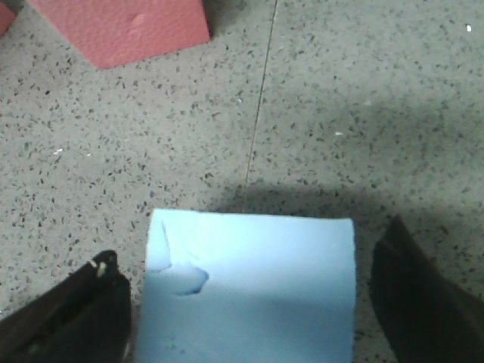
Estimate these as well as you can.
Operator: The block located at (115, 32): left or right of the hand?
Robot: Left for the block located at (115, 32).
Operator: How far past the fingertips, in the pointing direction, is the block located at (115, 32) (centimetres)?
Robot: Something like 7.9 cm.
